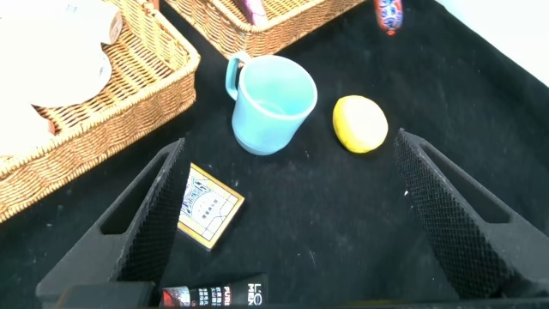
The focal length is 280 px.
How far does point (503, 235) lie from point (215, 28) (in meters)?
0.386

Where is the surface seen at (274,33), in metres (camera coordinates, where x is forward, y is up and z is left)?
(0.379, 0.164, -0.006)

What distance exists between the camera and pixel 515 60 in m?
0.586

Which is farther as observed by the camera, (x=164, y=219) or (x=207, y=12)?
(x=207, y=12)

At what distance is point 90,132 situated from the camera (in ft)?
0.793

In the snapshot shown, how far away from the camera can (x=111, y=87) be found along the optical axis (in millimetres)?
322

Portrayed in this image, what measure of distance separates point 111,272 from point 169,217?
0.109ft

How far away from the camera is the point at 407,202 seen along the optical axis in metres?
0.358

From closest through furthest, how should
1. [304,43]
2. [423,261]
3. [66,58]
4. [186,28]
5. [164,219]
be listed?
[164,219] → [66,58] → [423,261] → [186,28] → [304,43]

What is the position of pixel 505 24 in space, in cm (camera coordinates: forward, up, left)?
(57.0, 26.8, -49.0)

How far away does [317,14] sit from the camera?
442 millimetres

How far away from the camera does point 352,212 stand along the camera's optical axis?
333 mm

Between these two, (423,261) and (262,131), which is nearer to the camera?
(262,131)

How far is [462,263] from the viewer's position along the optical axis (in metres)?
0.081

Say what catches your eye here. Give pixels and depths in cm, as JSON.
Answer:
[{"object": "yellow lemon", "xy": [358, 124], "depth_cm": 34.5}, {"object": "card box", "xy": [206, 213], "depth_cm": 27.4}, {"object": "blue mug", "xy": [270, 102], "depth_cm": 33.8}]

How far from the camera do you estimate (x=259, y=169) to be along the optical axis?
331mm

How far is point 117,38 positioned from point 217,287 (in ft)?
1.051
